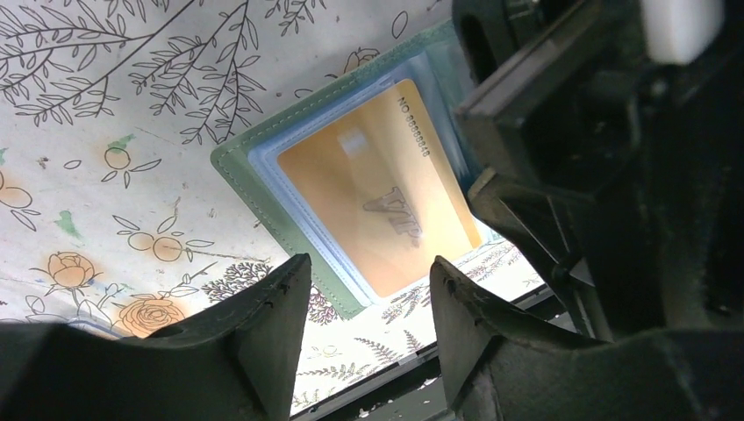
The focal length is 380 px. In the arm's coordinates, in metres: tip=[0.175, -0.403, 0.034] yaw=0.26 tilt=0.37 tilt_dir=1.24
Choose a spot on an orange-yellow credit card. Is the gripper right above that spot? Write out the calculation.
Orange-yellow credit card: at (376, 197)
Where the gripper would land: (363, 247)
Offset right in the image ~ 0.005 m
Offset up in the image ~ 0.023 m
Image right, in the arm's axes = (cos(yaw), sin(yaw)) = (cos(0.26), sin(0.26)) = (0.966, 0.257)
Image up, in the arm's axes = (-sin(yaw), cos(yaw)) = (-0.257, 0.966)
Move = offset right * image right + offset up * image up = 0.005 * (0.966, 0.257) + 0.023 * (-0.257, 0.966) = (-0.001, 0.024) m
Target = tip + move = (0.175, -0.403) + (-0.001, 0.024) = (0.174, -0.379) m
Length of the move = sqrt((-0.001)**2 + 0.024**2) = 0.024 m
Lined up (within 0.02 m)? 0.024 >= 0.02, so no
